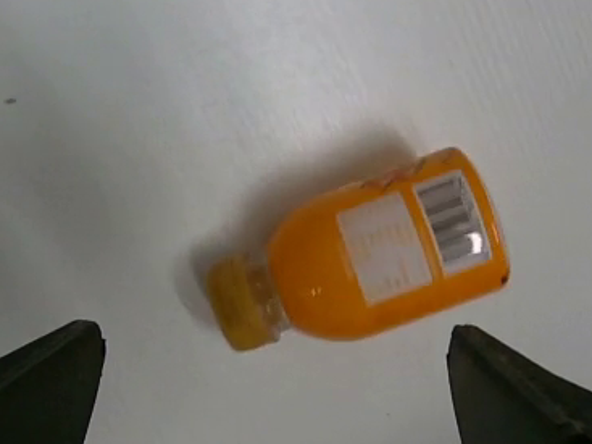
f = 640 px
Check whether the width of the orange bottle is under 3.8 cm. No.
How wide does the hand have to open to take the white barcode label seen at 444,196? 2.1 cm, roughly.
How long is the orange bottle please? That's around 12.6 cm.
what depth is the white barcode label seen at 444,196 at It's about 24.7 cm away.
